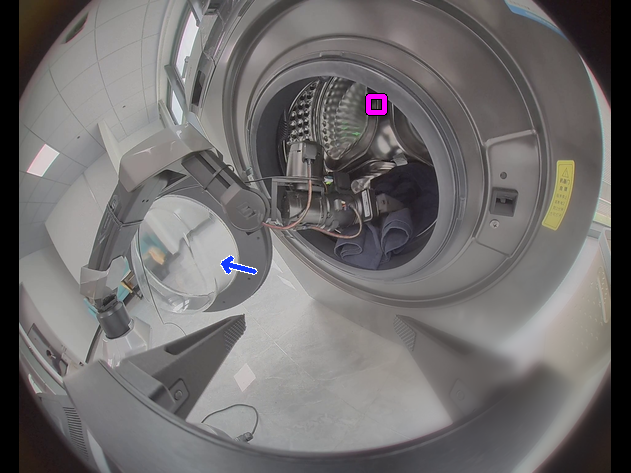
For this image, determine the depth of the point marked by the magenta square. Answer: Roughly 11.8 in
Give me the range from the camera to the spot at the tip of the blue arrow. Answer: Roughly 14.3 in
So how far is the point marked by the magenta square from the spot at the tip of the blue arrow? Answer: Roughly 21.2 in
